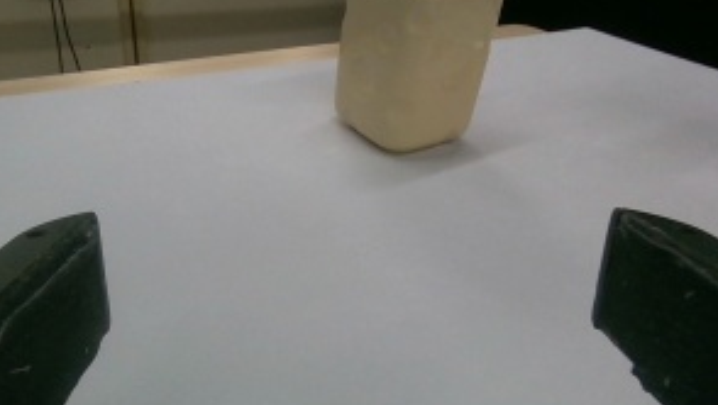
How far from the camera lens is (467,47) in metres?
0.346

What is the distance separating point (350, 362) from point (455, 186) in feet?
0.533

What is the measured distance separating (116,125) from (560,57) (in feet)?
1.573

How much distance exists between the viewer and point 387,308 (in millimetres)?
246

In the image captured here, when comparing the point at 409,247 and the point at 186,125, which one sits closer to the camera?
the point at 409,247

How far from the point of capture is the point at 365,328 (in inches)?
9.19

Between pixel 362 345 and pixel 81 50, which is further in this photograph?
pixel 81 50

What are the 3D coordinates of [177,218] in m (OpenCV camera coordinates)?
(-0.099, 0.009, 0.279)

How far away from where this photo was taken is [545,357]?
23.5 cm

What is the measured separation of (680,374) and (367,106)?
0.297m

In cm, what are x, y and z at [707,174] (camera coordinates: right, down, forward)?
(24.6, -2.0, 40.7)

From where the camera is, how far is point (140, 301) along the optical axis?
225 millimetres

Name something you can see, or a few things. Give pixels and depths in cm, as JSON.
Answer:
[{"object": "cup", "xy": [416, 57], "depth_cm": 32.7}]

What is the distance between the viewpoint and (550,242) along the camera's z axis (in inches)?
12.12

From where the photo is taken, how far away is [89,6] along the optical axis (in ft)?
4.220

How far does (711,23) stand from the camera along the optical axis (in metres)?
1.083

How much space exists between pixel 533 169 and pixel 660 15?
98.9 centimetres

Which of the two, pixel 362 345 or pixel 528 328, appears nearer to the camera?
pixel 362 345
